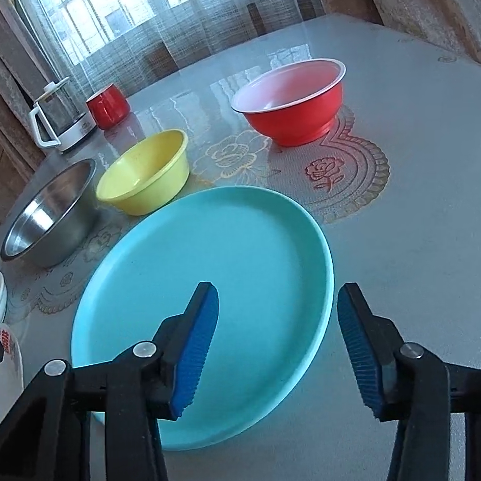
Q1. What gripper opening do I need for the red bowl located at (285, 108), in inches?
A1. 3.5

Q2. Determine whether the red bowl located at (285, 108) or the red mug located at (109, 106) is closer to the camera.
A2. red bowl

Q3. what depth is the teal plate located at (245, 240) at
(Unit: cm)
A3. 22.6

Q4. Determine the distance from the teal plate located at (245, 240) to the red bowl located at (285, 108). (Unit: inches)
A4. 4.3

